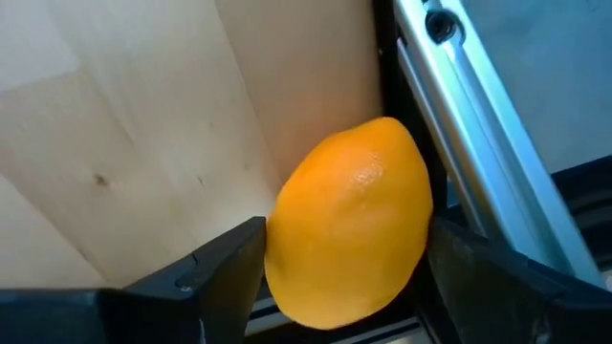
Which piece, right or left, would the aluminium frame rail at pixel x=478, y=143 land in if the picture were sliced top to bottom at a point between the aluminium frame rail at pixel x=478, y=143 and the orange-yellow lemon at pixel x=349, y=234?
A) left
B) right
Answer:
B
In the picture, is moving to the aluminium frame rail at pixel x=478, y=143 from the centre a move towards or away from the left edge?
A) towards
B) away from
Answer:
B
